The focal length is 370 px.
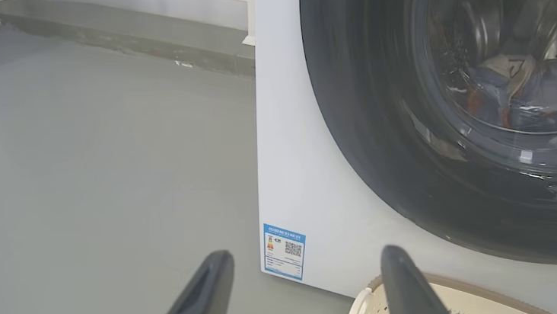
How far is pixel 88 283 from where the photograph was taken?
24.76 inches

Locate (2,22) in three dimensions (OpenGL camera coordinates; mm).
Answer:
(-1009, 492, -1485)

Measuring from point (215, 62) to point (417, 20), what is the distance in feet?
3.269

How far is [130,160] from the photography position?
917mm

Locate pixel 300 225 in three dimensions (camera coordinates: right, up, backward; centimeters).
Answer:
(3.3, -10.0, -53.2)

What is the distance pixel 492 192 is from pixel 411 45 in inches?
6.59

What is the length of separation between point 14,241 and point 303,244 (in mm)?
543

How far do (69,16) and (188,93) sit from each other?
1.878 ft

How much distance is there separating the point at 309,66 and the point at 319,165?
0.450ft

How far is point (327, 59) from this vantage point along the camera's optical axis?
349 millimetres

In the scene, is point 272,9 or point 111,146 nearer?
point 272,9

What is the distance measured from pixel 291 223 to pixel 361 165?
0.184m

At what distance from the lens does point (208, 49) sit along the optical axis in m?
1.235

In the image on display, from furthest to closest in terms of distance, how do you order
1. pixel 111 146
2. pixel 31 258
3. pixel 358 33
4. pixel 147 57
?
pixel 147 57 > pixel 111 146 > pixel 31 258 > pixel 358 33

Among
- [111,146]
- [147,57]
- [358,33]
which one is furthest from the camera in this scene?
[147,57]

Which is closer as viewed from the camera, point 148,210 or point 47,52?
point 148,210

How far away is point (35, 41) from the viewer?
151.4 cm

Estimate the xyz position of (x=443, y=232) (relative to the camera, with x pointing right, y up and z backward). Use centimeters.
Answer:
(18.2, -8.3, -38.9)

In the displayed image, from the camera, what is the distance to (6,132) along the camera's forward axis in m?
1.018

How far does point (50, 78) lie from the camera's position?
4.197ft

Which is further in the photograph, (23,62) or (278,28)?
(23,62)

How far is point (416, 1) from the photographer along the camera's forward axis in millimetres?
338

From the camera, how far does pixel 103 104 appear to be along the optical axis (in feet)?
3.708
